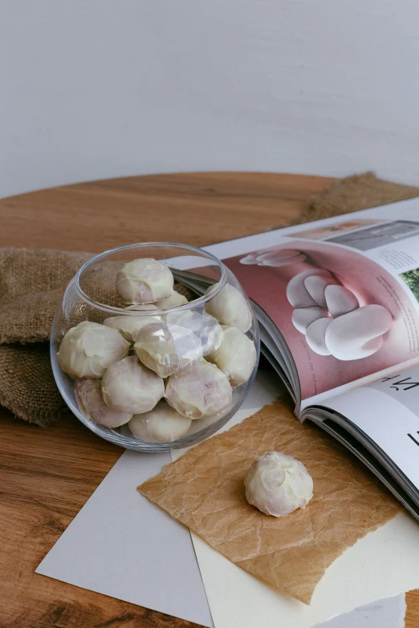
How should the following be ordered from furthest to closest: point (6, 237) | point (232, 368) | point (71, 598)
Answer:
1. point (6, 237)
2. point (232, 368)
3. point (71, 598)

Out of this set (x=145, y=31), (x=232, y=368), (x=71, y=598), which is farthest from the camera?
(x=145, y=31)

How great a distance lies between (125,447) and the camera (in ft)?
1.88

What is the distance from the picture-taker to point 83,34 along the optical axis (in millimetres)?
1837

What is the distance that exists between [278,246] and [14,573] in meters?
0.47

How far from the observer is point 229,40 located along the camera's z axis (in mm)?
1846

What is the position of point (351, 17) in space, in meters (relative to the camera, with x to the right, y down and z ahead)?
(0.40, -0.84, 1.80)

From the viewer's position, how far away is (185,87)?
192 centimetres

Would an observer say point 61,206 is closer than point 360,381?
No

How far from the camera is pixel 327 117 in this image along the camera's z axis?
6.34ft

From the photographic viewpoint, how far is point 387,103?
1.91 m

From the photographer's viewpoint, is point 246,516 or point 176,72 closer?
point 246,516

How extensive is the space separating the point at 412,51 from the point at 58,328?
1.62 m

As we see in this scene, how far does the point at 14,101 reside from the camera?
6.23 feet

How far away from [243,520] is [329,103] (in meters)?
1.67

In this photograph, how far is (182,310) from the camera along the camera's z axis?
19.5 inches

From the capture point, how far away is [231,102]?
1943 mm

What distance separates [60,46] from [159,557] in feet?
5.61

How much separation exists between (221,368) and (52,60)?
5.29 feet

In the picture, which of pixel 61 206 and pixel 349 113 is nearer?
pixel 61 206

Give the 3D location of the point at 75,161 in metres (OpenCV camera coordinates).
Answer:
(-0.42, -0.48, 2.02)

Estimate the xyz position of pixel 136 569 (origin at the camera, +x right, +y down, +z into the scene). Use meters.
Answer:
(-0.05, 0.19, 0.46)

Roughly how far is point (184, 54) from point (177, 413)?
1.59 metres
